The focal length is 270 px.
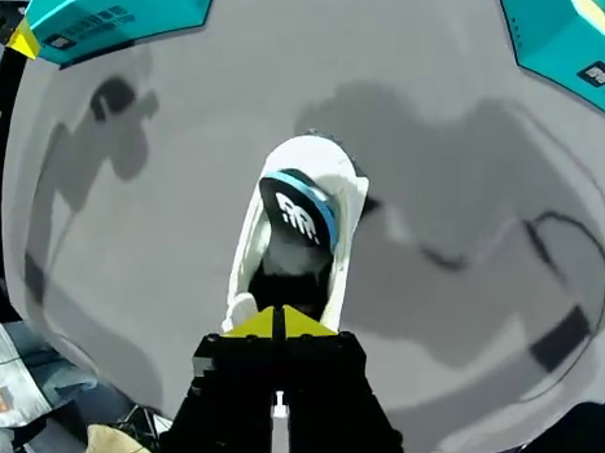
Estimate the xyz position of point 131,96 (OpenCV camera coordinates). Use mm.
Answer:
(-234, -179, 295)

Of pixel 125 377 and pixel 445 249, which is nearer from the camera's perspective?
pixel 445 249

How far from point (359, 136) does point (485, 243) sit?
7.13 inches

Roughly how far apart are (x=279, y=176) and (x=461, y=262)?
22.5 centimetres

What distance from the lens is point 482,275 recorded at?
0.256 meters

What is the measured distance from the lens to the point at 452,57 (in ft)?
0.765

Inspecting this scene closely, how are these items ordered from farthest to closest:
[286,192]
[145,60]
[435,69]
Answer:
[145,60] > [435,69] > [286,192]

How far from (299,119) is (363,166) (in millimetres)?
81

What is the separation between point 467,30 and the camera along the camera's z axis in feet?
0.732

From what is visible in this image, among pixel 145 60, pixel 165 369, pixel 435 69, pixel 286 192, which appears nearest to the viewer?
pixel 286 192

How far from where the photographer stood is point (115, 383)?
1.168 ft

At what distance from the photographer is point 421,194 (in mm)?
259

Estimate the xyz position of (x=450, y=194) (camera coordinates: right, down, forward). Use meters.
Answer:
(0.153, -0.030, 0.254)

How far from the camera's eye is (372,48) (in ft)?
0.811

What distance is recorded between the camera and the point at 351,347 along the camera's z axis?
0.077m

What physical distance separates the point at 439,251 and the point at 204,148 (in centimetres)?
28.1

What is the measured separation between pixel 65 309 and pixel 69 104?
15.23 inches

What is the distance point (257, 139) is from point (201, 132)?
69 mm

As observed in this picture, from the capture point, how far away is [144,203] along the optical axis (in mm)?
306

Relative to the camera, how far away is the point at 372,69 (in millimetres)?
251

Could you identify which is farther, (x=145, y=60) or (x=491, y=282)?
(x=145, y=60)

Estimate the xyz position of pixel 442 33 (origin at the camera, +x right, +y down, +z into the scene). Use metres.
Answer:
(0.170, -0.219, 0.230)

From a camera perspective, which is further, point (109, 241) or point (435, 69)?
point (109, 241)
